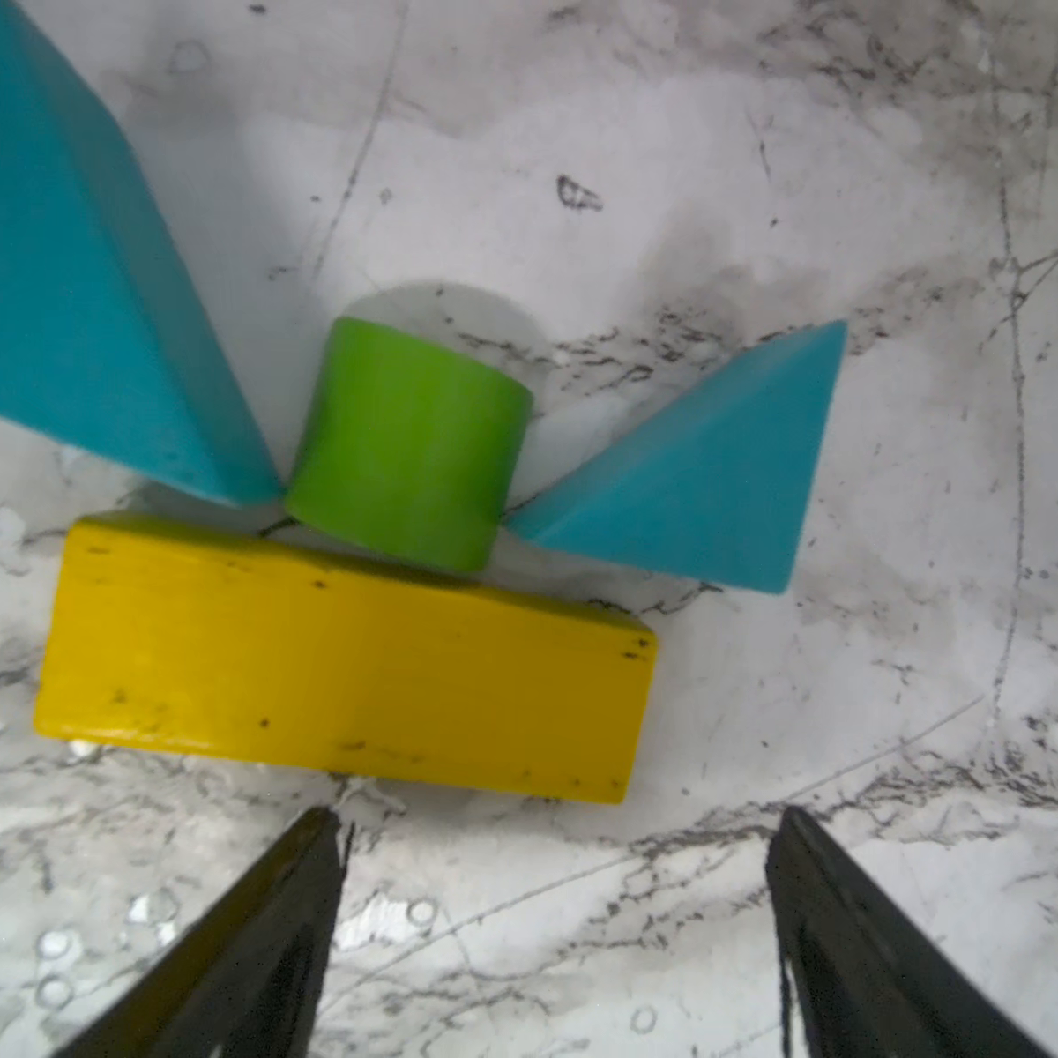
Were this image turned on its side counterclockwise, would the yellow bar be shown above or below the teal triangle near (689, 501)? below
A tray lid slides in from the camera's right side. Which is hidden last: the green stub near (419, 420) or the teal triangle? the green stub
If this photo were printed on thin paper and viewed through the back against a light, would the yellow bar appear to the left or right of the green stub? right
Cropping in from just one edge, from which edge, bottom or top, would the yellow bar survive longer than the green stub? top
